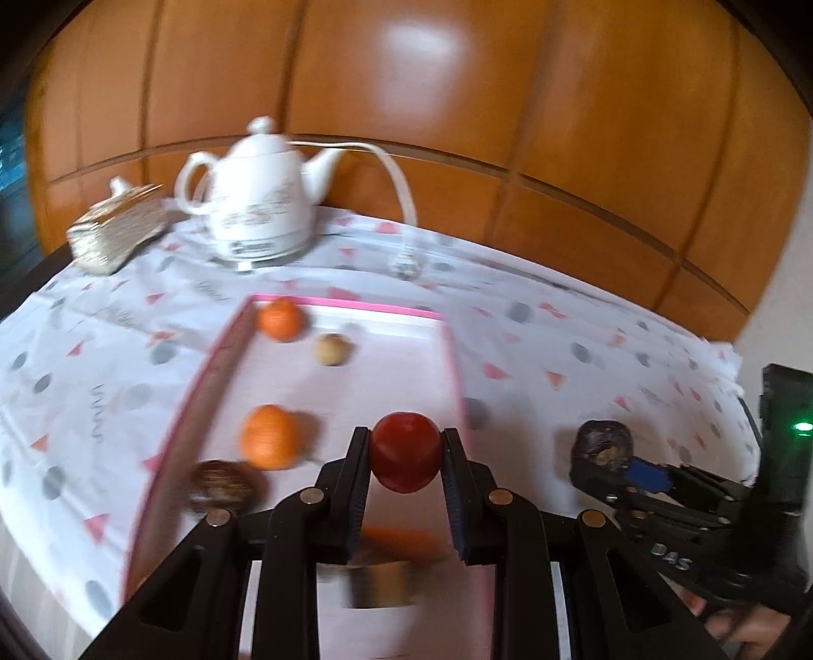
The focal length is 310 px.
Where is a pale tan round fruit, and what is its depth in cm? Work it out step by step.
Location: (331, 347)
Edge pixels: (333, 333), (333, 365)
Size in pixels = 365 − 333 = 32 px
Actual size ≈ 2.6 cm
Distance = focal length × actual size ÷ size in pixels = 310 × 2.6 ÷ 32 = 25.2 cm
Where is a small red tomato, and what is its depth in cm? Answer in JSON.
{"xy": [405, 443], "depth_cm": 10.6}
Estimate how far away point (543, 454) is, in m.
0.230
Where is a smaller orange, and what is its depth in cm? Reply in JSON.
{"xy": [269, 438], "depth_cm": 16.1}
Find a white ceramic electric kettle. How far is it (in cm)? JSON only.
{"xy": [258, 211], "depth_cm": 31.2}
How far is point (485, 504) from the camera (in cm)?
7.3
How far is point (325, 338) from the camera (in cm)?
24.6
